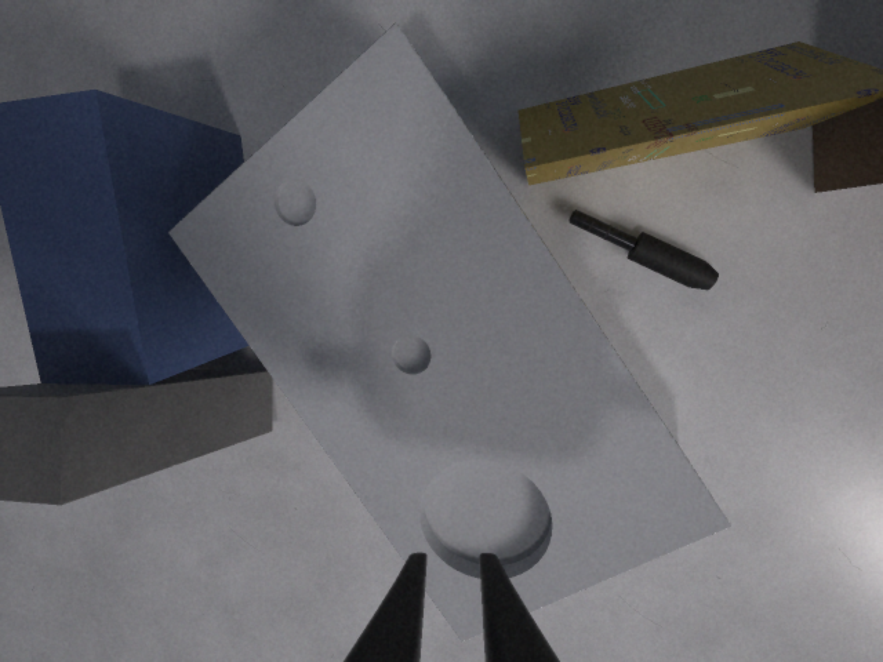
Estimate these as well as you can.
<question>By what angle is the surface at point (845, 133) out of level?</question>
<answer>Roughly 90°</answer>
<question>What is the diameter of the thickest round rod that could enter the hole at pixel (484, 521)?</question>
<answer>Roughly 0.05 m</answer>
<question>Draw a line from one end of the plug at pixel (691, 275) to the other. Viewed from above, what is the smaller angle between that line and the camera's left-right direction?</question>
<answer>Roughly 25°</answer>
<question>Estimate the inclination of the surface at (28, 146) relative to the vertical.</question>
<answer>Roughly 90°</answer>
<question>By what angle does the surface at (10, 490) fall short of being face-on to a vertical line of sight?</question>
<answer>Roughly 12°</answer>
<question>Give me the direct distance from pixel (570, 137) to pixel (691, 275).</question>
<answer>Roughly 0.08 m</answer>
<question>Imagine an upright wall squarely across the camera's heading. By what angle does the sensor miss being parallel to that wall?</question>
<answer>Roughly 74°</answer>
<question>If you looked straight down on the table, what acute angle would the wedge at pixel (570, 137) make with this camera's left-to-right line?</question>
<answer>Roughly 10°</answer>
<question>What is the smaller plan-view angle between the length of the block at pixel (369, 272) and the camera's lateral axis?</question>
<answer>Roughly 55°</answer>
